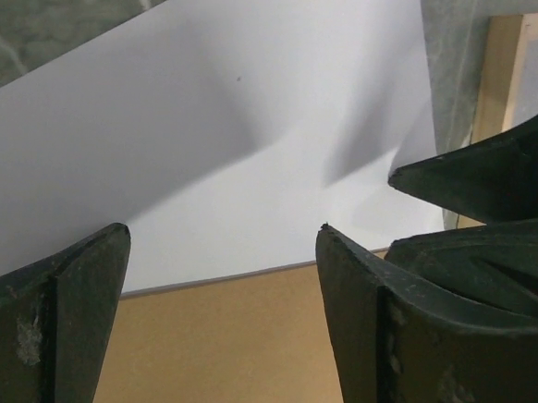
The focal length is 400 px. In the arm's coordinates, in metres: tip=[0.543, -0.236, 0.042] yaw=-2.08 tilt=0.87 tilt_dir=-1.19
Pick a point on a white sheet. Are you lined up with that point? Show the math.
White sheet: pixel (218, 128)
Spot straight below the gripper: (187, 213)
Error right in the image ≈ 0.015 m
Error up in the image ≈ 0.035 m
Image right, in the arm's axes = (cos(yaw), sin(yaw)) = (cos(-2.08), sin(-2.08)) = (-0.487, -0.873)
Image up, in the arm's axes = (-sin(yaw), cos(yaw)) = (0.873, -0.487)
Move = error right * image right + error up * image up = 0.015 * (-0.487, -0.873) + 0.035 * (0.873, -0.487) = (0.023, -0.030) m
Goal = tip + move = (0.543, -0.236) + (0.023, -0.030) = (0.566, -0.266) m
Distance to move = sqrt(0.023^2 + (-0.030)^2) = 0.038 m
Lined up (within 0.02 m)? 0.038 >= 0.02, so no
